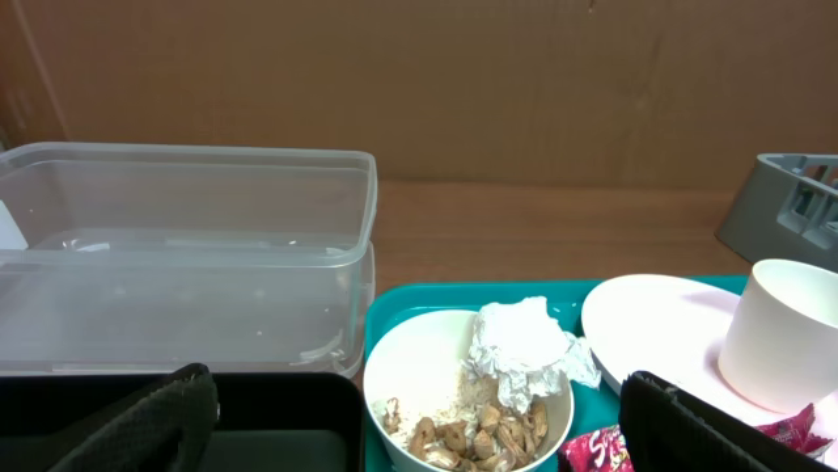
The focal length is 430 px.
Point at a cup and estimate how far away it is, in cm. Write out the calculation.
Position in the image: (778, 367)
Opposite edges: (778, 260), (778, 412)
Apparent size = 412 - 260 = 152 px
Real size ≈ 10.4 cm
Distance from the camera = focal length * real size / apparent size = 430 * 10.4 / 152 = 29.4 cm
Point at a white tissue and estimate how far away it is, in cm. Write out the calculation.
Position in the image: (525, 353)
Opposite edges: (510, 305), (541, 395)
Apparent size = sqrt((541 - 510)^2 + (395 - 305)^2) = 95 px
Real size ≈ 5.7 cm
Distance from the camera = focal length * real size / apparent size = 430 * 5.7 / 95 = 25.8 cm
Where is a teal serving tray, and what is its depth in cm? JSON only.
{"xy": [409, 300], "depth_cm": 36.6}
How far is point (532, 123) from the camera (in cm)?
59.0
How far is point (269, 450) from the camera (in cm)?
24.7
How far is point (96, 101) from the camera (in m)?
0.55
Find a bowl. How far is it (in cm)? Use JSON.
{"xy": [420, 353], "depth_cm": 29.5}
